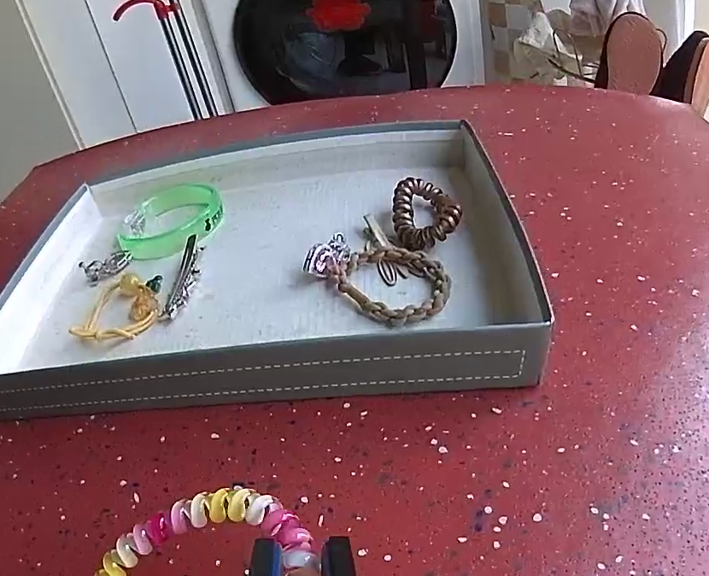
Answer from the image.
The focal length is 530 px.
Need depth of the point at [83, 220] from the camera. No need to be exact. 37 centimetres
Looking at this photo, is the point at [481, 285] or the point at [618, 45] farther from where the picture was taken? the point at [618, 45]
If you measured straight from the point at [73, 17] to the point at [618, 45] with a ruler, what would you get? No need to be exact. 108 centimetres
Distance of the point at [73, 17] from the lens? No need to be exact. 96 centimetres
Judging by depth only, is the point at [95, 300] nearer to the viewer than the point at [95, 415]? Yes or no? no
Has the point at [38, 141] got more than 40 centimetres of space between it and the camera? Yes or no? yes
Between the point at [83, 220] and the point at [481, 285], how far is it? No need to be exact. 30 centimetres
